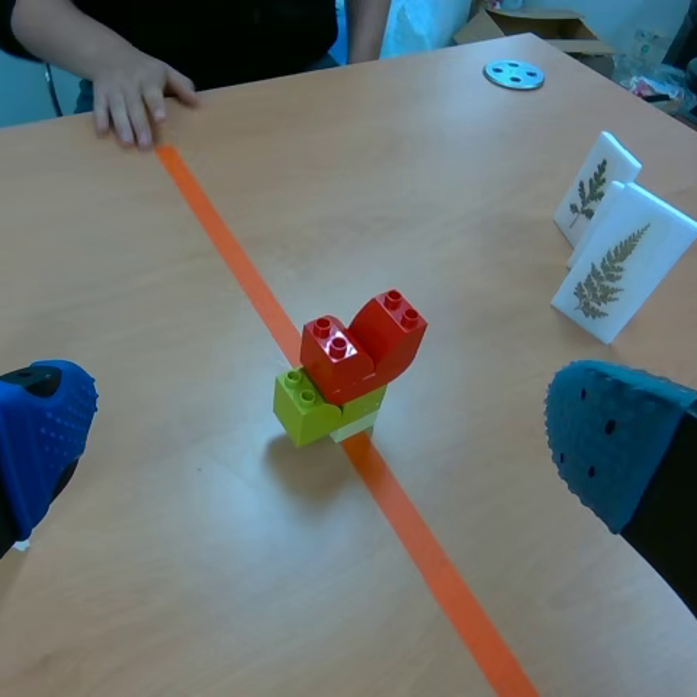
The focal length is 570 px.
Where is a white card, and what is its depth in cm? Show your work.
Pixel: (643, 235)
Edge pixels: (578, 324), (666, 203)
Span in pixels = sqrt((666 - 578)^2 + (324 - 203)^2) = 150 px
True span: about 10.5 cm
Depth = focal length * true span / span in pixels = 570 * 10.5 / 150 = 39.9 cm
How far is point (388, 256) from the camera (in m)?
0.48
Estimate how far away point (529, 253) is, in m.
0.49
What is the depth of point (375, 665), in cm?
29.6
